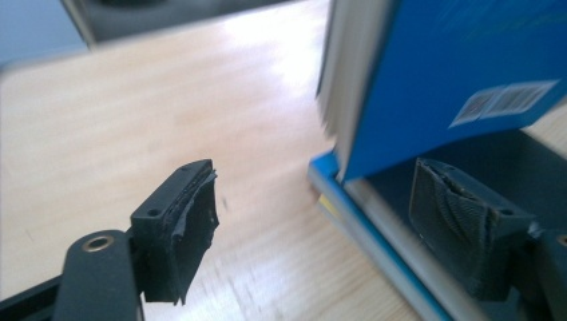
Camera-to-surface at (238, 254) range in centimeters? Leave out the unit.
22.7
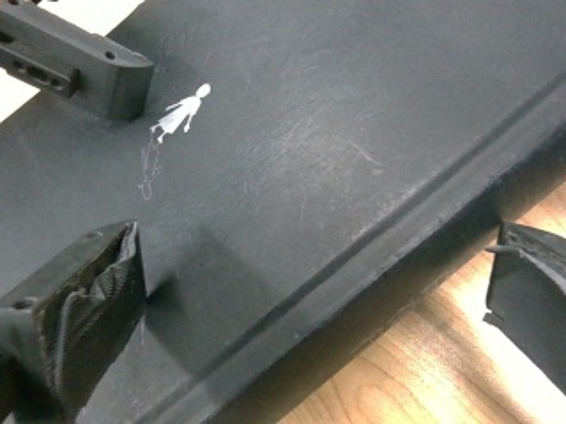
Camera-to-surface at (455, 317) range in centimeters? Leave out the unit.
13.7
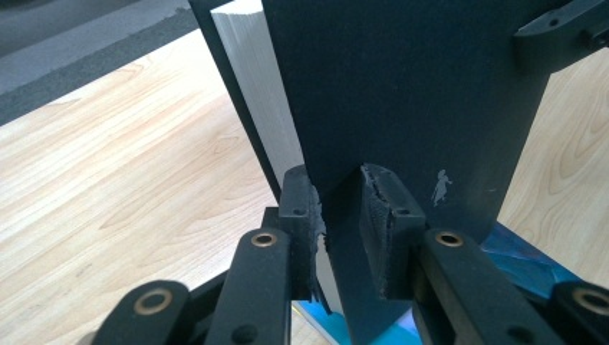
Camera-to-surface at (98, 200) range in centimeters? Leave out the unit.
29.8
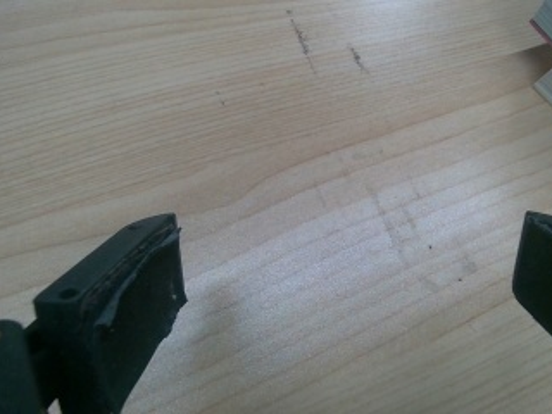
Camera-to-surface at (359, 164) range in centimeters? Leave out the unit.
14.4
